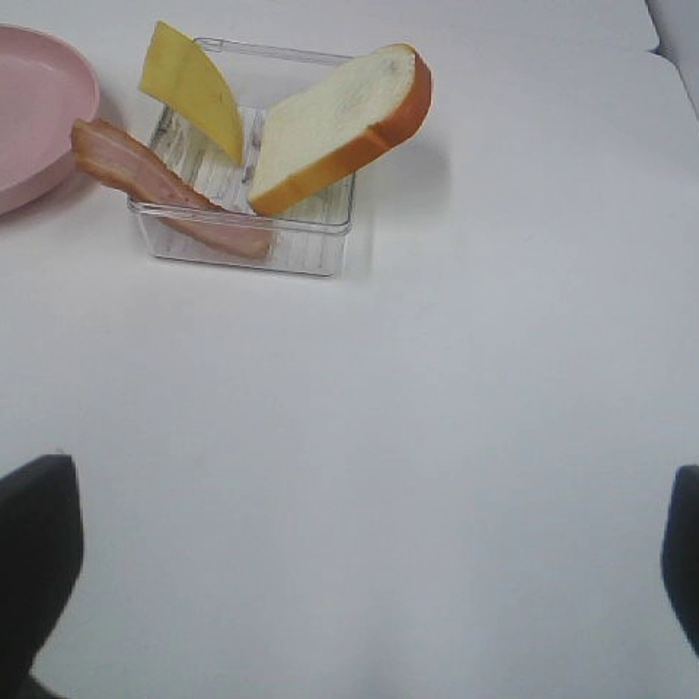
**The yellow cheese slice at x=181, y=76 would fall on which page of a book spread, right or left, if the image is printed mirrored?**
right

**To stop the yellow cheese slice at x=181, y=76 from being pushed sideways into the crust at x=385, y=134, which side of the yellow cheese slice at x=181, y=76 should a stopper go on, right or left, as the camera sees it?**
right

